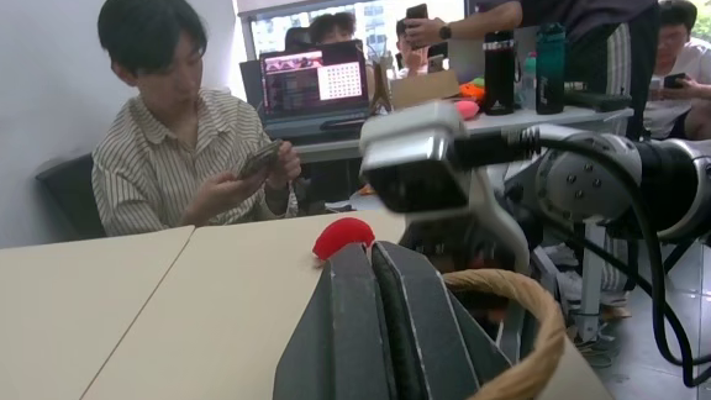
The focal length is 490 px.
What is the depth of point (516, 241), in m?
0.269
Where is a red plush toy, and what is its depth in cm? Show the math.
Location: (347, 231)
Opposite edges: (313, 246), (369, 226)
Size in the image = sqrt((369 - 313)**2 + (246 - 226)**2) = 59 px
Actual size ~ 7.0 cm
Depth = focal length * actual size / size in the image = 490 * 7.0 / 59 = 58.1 cm
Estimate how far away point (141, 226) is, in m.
1.007
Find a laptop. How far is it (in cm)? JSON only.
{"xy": [314, 84], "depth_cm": 145.3}
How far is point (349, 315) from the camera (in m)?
0.068
